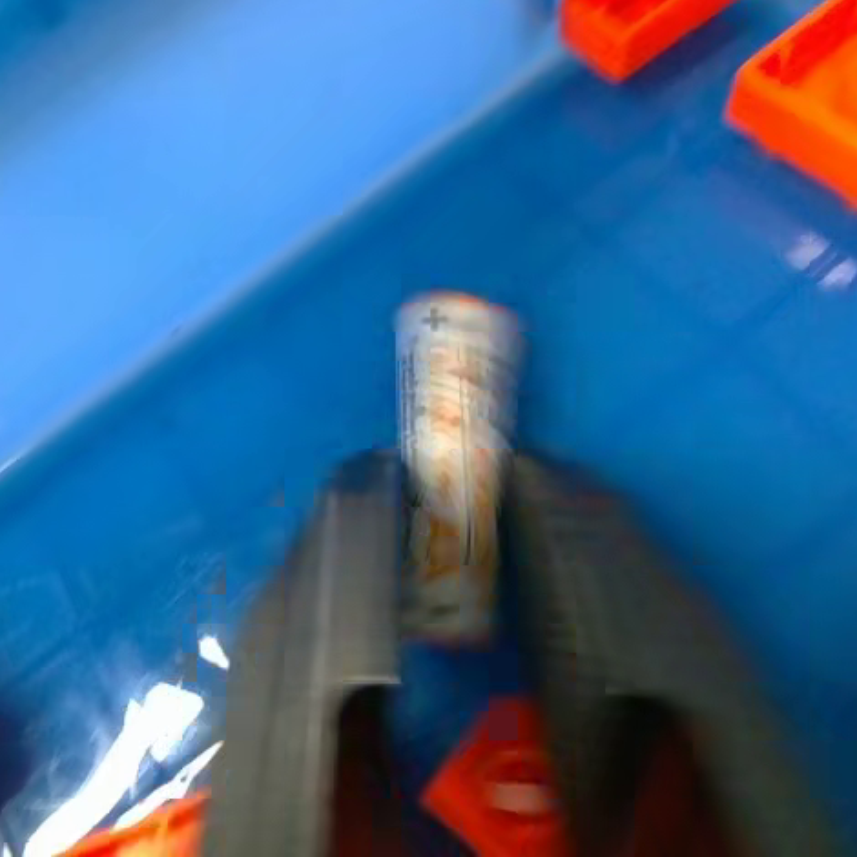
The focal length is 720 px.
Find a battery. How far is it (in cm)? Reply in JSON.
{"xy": [454, 431], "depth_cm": 9.4}
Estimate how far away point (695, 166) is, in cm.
11.9
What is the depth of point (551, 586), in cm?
7.1
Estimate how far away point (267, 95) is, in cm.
10.6
